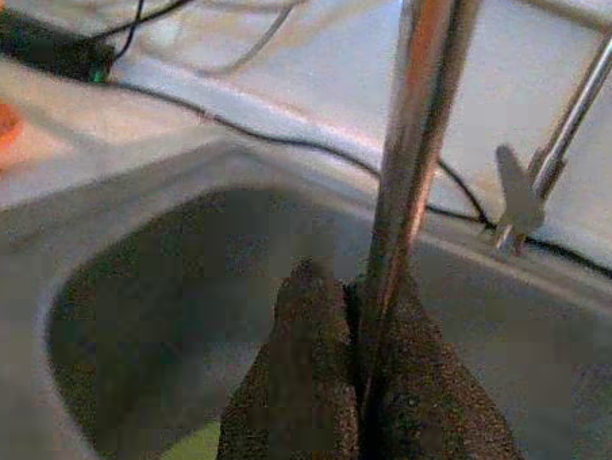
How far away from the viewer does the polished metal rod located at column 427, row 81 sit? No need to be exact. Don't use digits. fifty-two millimetres
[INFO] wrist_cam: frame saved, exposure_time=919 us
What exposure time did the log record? 919 us
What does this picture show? It shows dark gripper fingers by a shiny metal pole over a grey sink, with black cables running along the surface behind it.
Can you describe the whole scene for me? The view looks down into a grey sink basin, with two dark, rough-textured gripper fingers reaching in from the bottom and a shiny metal pole rising in front of them. Black cables run along the pale surface behind the sink, and a smaller metal fixture with a grey lever stands on the right. Something green shows at the bottom edge, and part of an orange object is at the left edge.
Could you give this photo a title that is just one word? Sink
